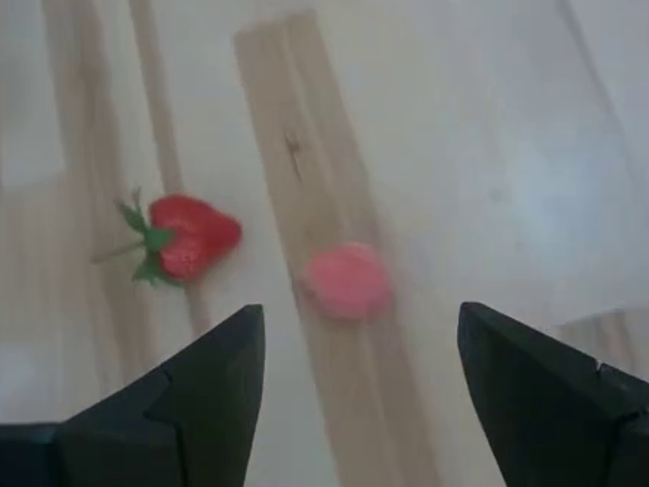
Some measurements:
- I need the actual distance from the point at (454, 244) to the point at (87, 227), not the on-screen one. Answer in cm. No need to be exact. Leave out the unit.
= 15
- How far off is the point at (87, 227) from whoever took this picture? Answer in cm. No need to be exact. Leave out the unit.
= 21
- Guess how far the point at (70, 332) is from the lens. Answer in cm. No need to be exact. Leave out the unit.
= 20
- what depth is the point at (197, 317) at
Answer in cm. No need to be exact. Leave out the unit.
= 19
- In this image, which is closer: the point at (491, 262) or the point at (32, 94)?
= point at (491, 262)
